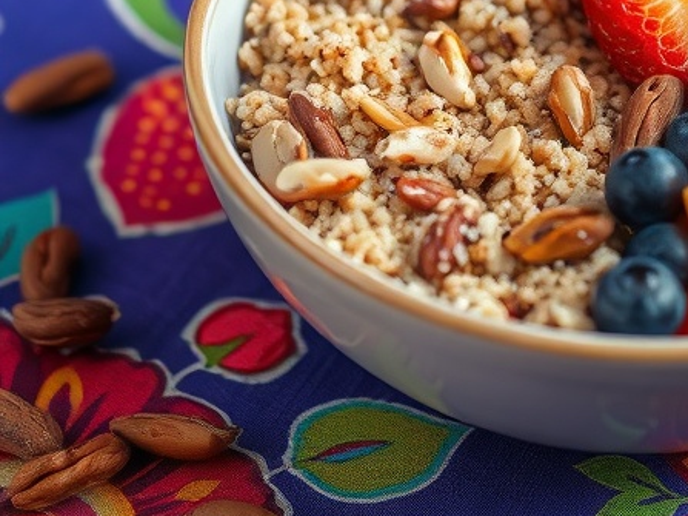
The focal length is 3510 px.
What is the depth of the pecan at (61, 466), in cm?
62.4
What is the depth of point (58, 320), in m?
0.649
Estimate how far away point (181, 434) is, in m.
0.630
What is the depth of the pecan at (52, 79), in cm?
69.8
